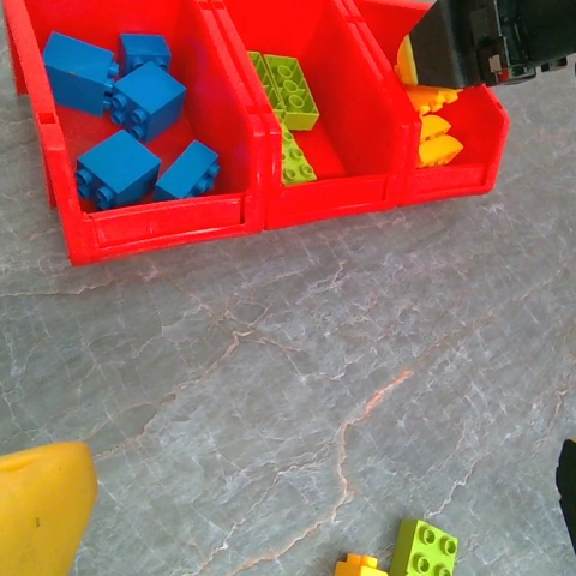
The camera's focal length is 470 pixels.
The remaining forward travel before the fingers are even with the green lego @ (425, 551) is 0.117 metres.
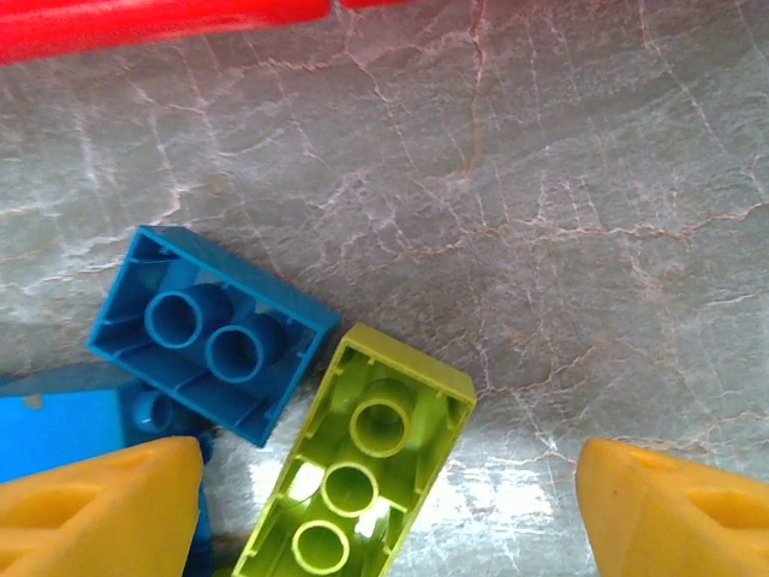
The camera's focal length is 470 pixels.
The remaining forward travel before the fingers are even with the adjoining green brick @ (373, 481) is 0.005 metres.
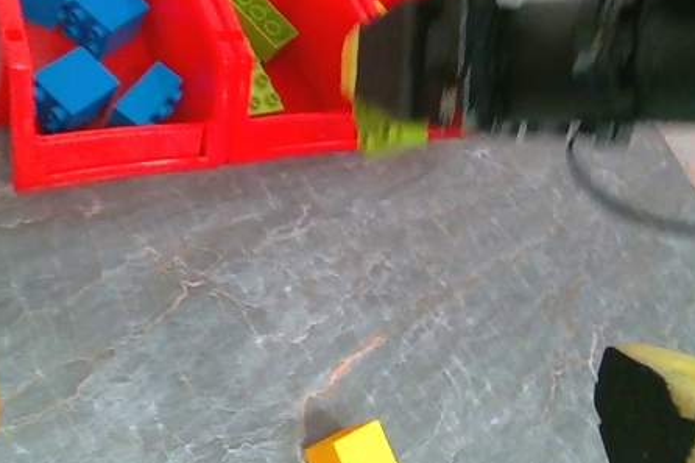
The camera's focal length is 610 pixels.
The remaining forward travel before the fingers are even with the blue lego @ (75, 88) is 0.249 metres.
